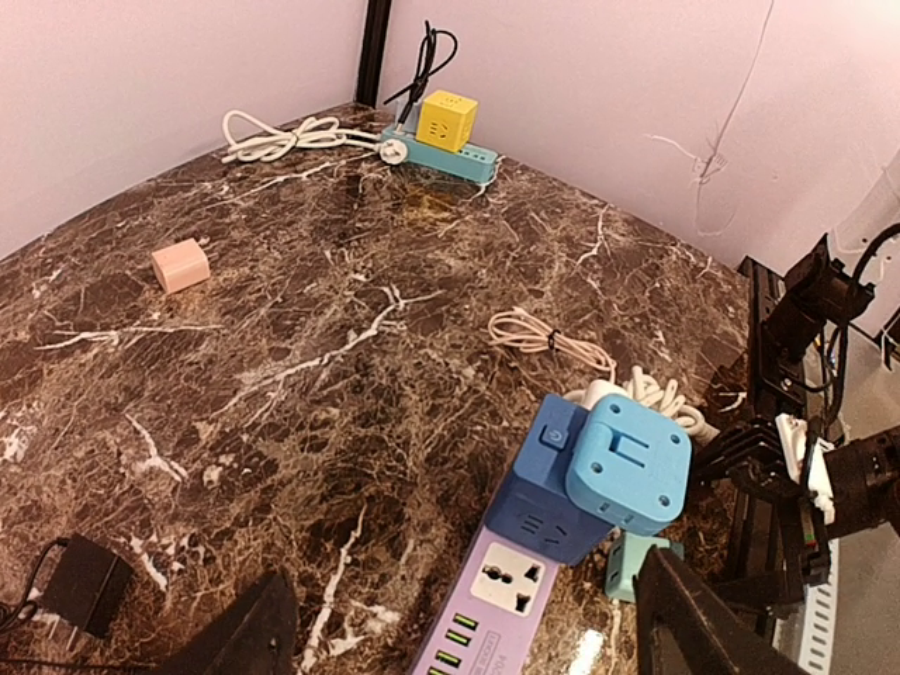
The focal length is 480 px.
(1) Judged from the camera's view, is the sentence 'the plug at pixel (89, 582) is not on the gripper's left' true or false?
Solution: false
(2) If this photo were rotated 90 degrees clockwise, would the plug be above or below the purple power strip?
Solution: above
